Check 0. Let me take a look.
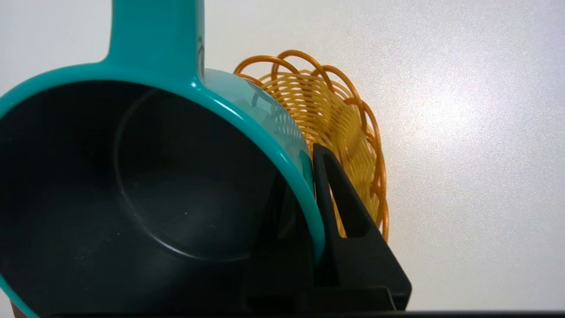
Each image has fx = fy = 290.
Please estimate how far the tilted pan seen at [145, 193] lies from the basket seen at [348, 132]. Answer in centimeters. ~12.0 cm
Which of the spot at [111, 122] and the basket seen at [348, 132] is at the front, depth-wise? The spot at [111, 122]
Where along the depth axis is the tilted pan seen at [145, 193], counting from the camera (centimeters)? ~11.0 cm
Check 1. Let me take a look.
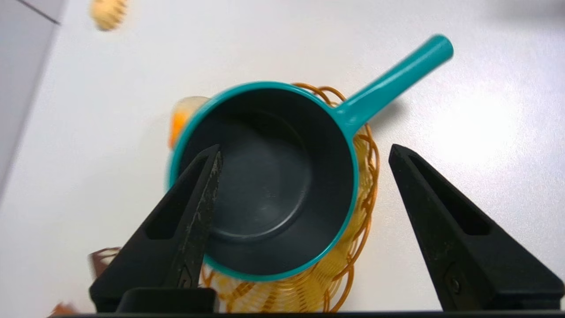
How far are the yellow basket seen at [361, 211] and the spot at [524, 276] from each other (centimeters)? ~15.4 cm
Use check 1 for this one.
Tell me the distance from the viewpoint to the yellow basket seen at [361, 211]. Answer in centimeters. ~22.0 cm
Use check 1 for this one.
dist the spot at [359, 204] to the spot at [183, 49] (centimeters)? ~25.0 cm
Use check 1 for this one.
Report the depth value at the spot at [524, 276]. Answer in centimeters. ~6.6 cm
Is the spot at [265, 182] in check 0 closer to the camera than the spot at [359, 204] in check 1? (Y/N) Y
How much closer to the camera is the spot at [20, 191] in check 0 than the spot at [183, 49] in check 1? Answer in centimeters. 23.5 cm
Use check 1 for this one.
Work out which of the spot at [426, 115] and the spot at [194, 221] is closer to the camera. The spot at [194, 221]
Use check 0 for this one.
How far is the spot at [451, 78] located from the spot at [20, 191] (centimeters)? ~22.9 cm
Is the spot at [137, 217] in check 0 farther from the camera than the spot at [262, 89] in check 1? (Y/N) N
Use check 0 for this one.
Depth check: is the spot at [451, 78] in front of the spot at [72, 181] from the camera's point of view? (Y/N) N
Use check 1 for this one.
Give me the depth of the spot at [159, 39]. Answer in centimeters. ~32.6 cm
